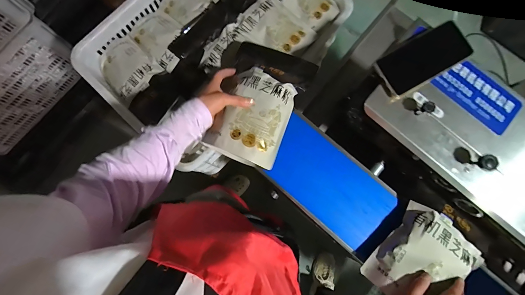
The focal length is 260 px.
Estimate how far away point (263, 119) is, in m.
0.488
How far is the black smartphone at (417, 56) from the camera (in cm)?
43.4
